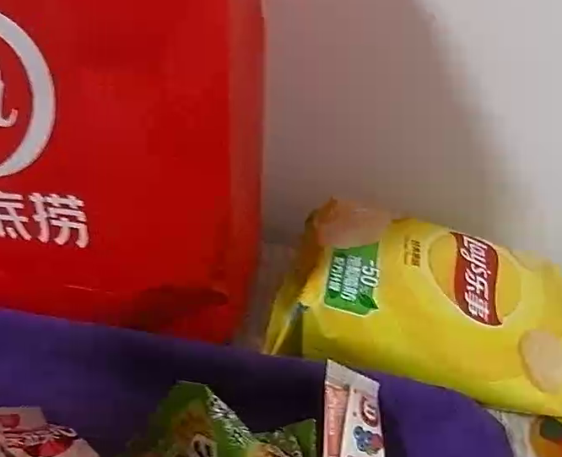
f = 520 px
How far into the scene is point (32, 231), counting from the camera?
The depth is 226 mm.

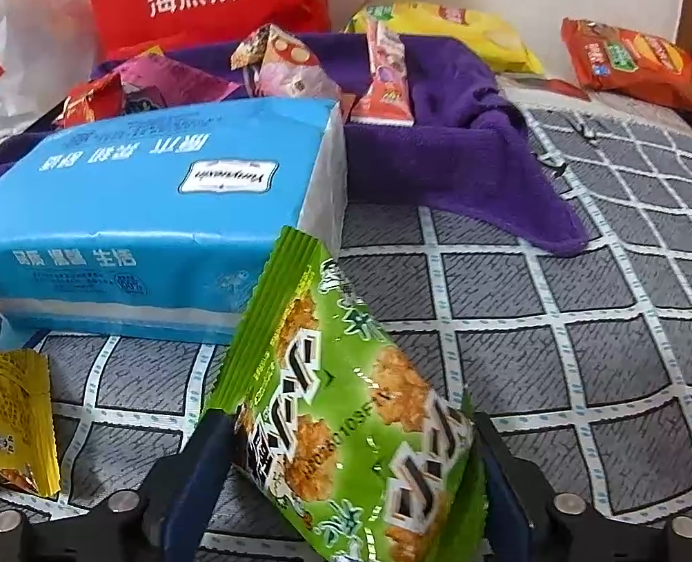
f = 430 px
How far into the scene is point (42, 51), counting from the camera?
The depth is 311 mm.

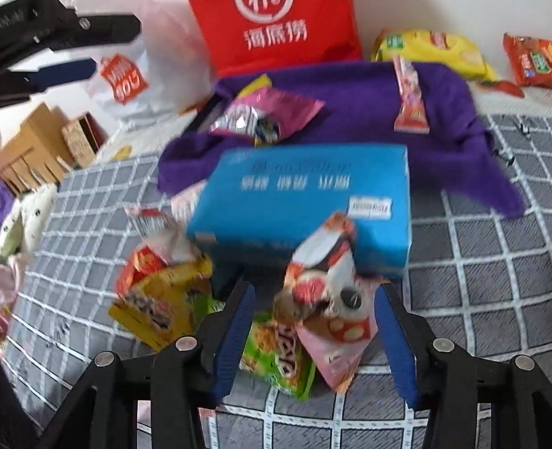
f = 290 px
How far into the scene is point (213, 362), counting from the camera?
The depth is 71 mm.

